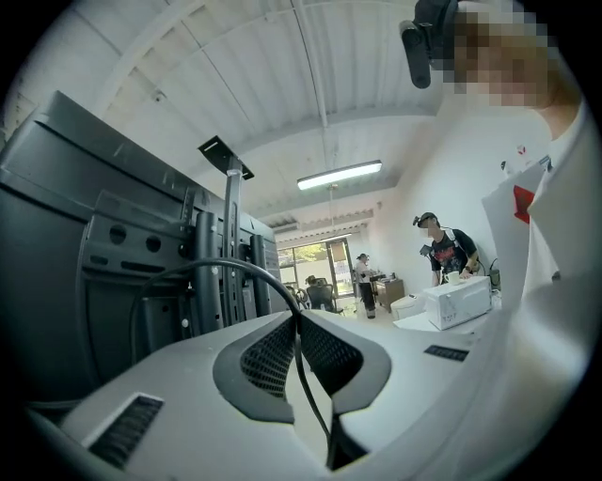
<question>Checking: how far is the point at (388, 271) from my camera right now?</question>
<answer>4103 mm.</answer>
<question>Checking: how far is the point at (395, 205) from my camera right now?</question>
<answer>3159 mm.</answer>
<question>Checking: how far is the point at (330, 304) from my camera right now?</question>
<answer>2562 mm.</answer>
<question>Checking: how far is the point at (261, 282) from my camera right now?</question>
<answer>452 mm.</answer>
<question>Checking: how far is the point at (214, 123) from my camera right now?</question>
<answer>1183 mm.</answer>
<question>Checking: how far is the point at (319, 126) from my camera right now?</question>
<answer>1324 mm.</answer>
